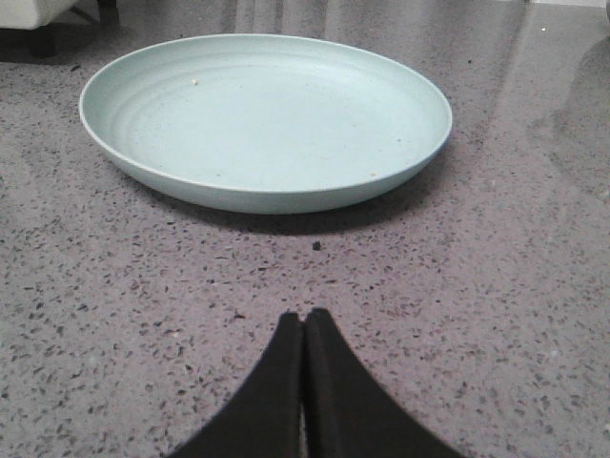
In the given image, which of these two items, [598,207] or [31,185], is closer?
[31,185]

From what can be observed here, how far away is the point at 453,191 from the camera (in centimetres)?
24.7

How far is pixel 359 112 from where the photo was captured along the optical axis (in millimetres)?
308

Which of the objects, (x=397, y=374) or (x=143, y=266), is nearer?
(x=397, y=374)

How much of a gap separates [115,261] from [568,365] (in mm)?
172

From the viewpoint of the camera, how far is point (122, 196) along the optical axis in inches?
8.77

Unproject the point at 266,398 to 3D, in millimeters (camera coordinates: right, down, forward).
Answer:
(-6, 29, 76)

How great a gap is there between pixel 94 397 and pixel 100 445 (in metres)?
0.015

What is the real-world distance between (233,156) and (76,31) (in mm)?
246

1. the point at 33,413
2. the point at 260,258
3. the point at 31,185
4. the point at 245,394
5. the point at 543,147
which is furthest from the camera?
the point at 543,147

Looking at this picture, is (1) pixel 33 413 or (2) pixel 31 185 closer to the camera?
(1) pixel 33 413

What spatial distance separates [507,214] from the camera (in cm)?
23.5

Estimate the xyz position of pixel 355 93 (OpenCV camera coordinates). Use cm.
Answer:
(3.7, -8.5, 32.3)

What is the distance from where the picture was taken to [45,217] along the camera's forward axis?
0.206 meters

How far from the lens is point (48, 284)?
17.6 cm

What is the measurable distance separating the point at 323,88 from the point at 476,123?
10.6cm

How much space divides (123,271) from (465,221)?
6.13 inches

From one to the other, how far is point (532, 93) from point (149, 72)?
0.285 meters

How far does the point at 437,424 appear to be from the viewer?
144 millimetres

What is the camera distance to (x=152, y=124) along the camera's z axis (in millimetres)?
273

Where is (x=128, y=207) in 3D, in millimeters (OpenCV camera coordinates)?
(-80, -5, 216)

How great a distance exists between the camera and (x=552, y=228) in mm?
228

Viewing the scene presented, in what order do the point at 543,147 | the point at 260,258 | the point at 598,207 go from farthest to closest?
the point at 543,147, the point at 598,207, the point at 260,258
